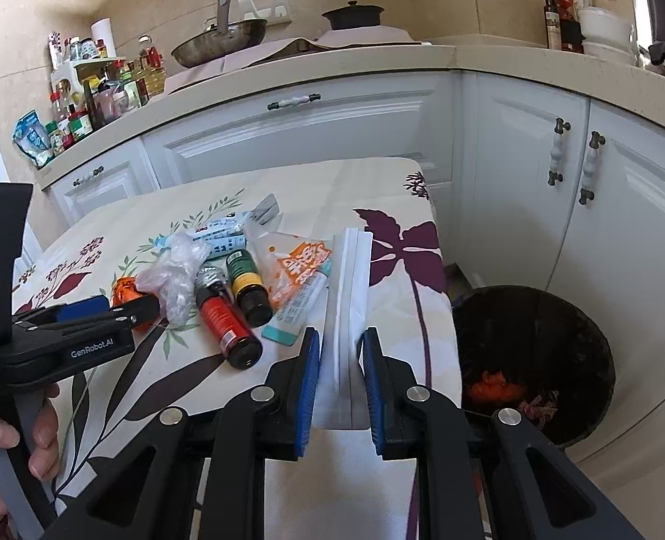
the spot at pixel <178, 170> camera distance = 65.0cm
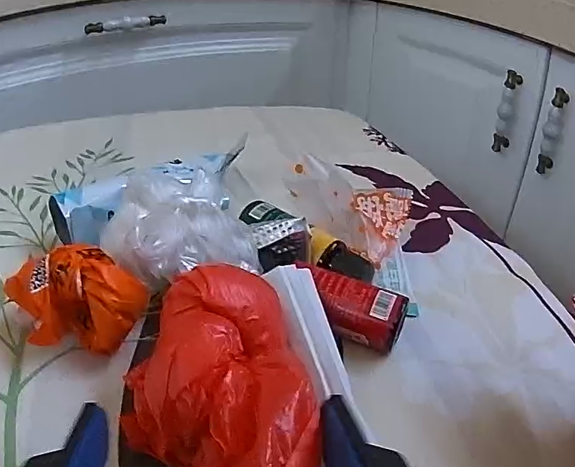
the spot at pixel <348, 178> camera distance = 32.2cm
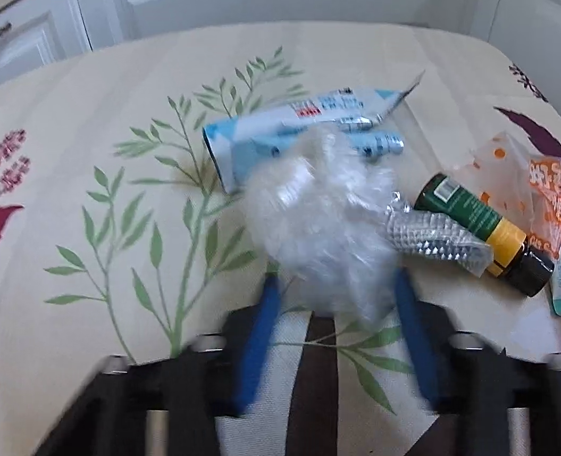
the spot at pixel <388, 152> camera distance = 16.1cm
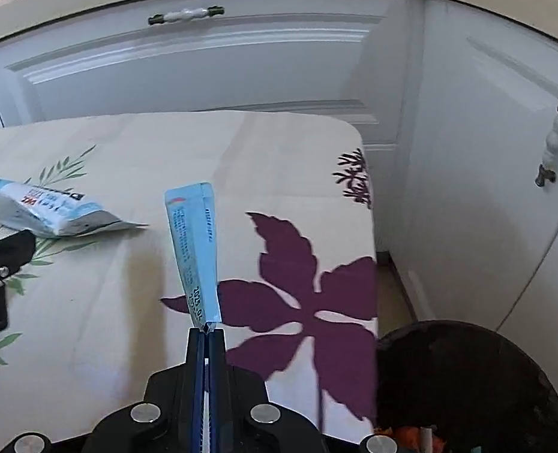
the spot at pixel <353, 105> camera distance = 66.4cm
